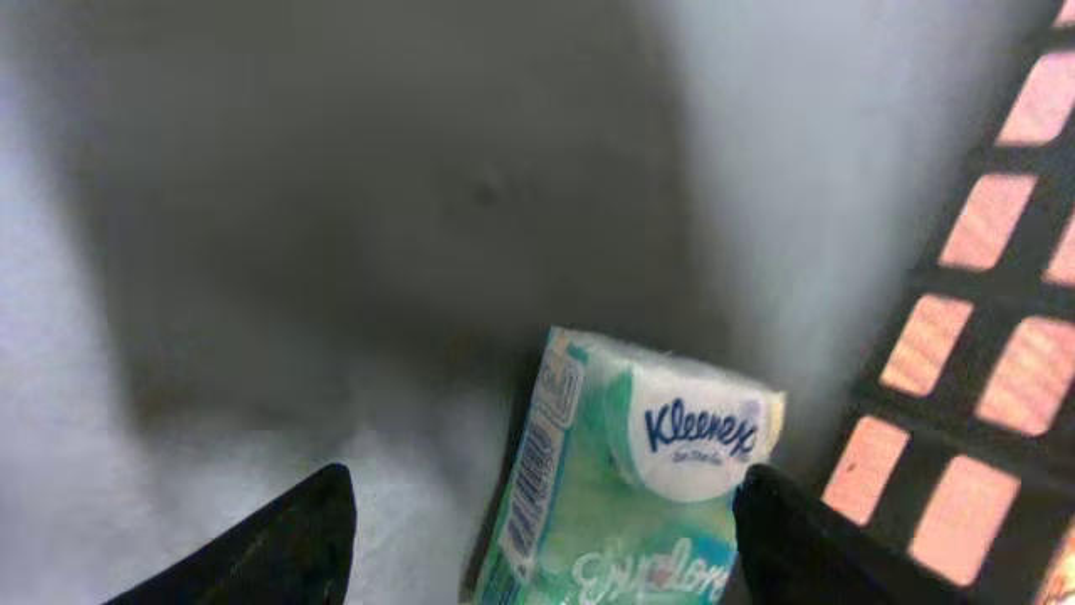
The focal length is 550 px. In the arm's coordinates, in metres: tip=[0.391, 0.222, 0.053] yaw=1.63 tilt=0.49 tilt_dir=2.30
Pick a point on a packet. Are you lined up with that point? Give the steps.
Packet: at (650, 427)
Spot straight below the gripper: (485, 433)
Gap right in the picture ≈ 0.021 m
Gap up in the picture ≈ 0.011 m
Picture right, in the arm's axes = (cos(yaw), sin(yaw)) = (cos(1.63), sin(1.63)) = (-0.059, 0.998)
Picture up, in the arm's axes = (-sin(yaw), cos(yaw)) = (-0.998, -0.059)
Move = gap right · picture right + gap up · picture up = 0.021 · (-0.059, 0.998) + 0.011 · (-0.998, -0.059) = (-0.012, 0.020) m
New position = tip + move = (0.391, 0.222) + (-0.012, 0.020) = (0.379, 0.242) m
Length of the move = √((-0.012)² + 0.020²) = 0.023 m
Lined up (within 0.02 m)? 0.023 ≥ 0.02, so no
